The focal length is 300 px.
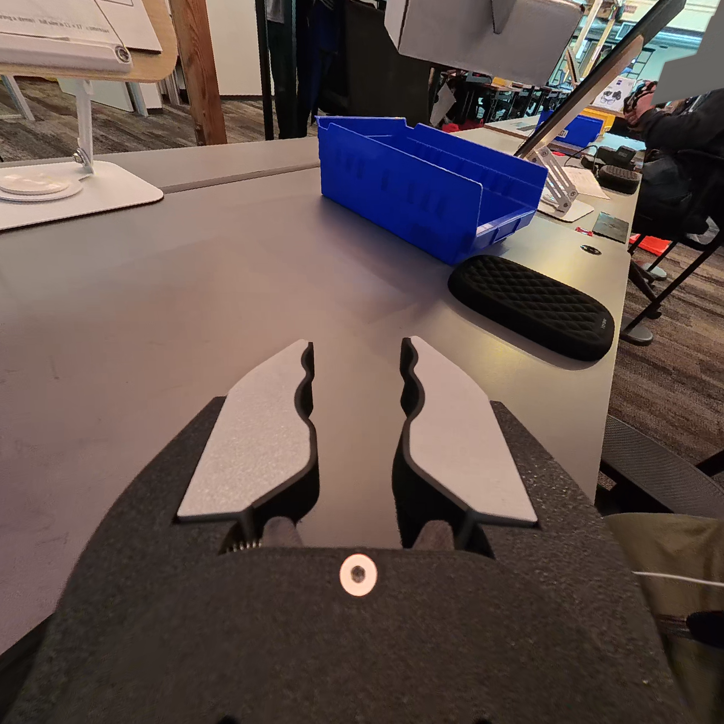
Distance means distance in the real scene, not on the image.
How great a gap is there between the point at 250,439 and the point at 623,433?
49.3 cm

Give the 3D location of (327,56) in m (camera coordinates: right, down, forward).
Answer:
(-0.259, -2.294, 2.280)

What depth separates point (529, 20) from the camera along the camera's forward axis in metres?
0.264

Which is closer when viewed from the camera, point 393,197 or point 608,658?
point 608,658

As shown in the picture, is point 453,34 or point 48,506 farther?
point 453,34

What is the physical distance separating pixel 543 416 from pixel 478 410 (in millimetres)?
202

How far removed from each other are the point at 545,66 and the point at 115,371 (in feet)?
1.502

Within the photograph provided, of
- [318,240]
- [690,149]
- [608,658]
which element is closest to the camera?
[608,658]

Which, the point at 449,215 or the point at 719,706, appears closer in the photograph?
the point at 719,706

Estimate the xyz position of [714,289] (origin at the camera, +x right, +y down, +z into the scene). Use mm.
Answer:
(2671, -550, 2302)

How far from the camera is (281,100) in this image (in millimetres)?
2457

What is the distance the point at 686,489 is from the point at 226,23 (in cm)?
595.8

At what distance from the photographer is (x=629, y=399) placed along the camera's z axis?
4.391ft

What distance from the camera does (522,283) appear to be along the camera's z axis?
1.196ft

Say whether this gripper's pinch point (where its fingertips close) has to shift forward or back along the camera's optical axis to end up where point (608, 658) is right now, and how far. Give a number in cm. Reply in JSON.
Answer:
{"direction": "back", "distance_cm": 10.3}

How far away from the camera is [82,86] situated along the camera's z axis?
31.7cm

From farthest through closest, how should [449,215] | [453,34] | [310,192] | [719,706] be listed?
[310,192]
[449,215]
[453,34]
[719,706]

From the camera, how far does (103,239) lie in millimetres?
321

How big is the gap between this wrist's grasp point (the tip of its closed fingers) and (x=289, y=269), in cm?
23.2

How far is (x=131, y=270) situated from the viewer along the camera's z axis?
0.293 meters

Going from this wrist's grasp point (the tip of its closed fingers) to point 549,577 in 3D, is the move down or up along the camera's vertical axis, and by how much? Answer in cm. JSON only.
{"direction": "down", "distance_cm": 4.6}

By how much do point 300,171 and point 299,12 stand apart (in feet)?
8.979

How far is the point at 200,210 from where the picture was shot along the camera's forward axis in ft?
1.322

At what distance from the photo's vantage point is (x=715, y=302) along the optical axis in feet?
7.013

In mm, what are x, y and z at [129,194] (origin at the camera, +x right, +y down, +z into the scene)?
(-299, -216, 391)

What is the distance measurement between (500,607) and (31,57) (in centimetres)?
46.9

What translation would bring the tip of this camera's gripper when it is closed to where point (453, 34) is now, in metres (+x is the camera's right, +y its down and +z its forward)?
(0.082, -0.280, 0.123)
